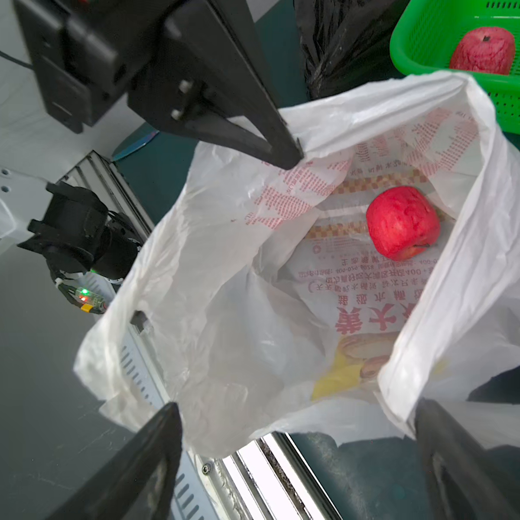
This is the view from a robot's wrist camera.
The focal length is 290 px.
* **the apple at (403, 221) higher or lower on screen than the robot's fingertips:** higher
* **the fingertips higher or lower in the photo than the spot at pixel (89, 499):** higher
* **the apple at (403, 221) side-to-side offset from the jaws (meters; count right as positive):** 0.104
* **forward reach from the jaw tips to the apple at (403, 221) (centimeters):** 19.9
